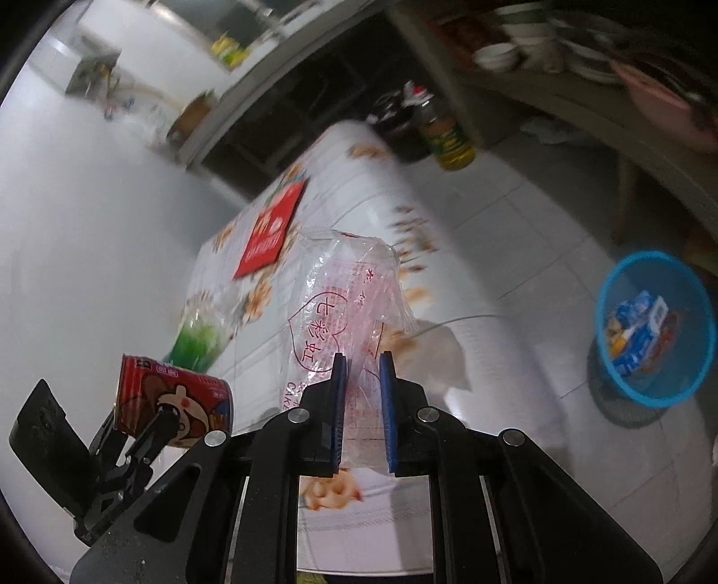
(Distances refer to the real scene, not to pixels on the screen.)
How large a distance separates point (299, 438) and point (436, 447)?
38 mm

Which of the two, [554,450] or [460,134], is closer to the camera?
[554,450]

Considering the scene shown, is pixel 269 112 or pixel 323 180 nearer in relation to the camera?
pixel 323 180

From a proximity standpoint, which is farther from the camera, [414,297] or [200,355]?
[200,355]

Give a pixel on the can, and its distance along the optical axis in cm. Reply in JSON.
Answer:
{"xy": [173, 407], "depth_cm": 13.5}

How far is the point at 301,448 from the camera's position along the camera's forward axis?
0.220ft

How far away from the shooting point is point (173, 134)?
2.808 ft

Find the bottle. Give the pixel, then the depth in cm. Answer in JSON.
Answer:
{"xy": [199, 339], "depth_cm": 35.1}

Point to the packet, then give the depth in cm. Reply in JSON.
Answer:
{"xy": [270, 232], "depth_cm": 45.1}

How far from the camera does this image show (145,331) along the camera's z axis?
1.658 feet

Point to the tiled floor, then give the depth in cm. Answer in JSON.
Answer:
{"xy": [538, 232], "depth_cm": 65.1}

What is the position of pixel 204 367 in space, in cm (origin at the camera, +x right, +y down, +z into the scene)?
(-26.2, 11.4, 38.2)

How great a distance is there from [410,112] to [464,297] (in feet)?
3.169

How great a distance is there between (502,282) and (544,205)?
288mm

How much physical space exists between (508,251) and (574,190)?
31.0 centimetres

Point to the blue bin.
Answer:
[628, 386]

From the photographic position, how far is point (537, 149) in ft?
2.472

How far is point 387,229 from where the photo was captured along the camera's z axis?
275 mm

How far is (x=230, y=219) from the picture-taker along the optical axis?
1.056 m

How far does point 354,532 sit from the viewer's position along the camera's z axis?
0.147 m

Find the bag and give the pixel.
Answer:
(345,305)

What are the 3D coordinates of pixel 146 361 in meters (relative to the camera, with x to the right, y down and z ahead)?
(-0.139, 0.041, 0.130)

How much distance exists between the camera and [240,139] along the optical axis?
1.228 metres
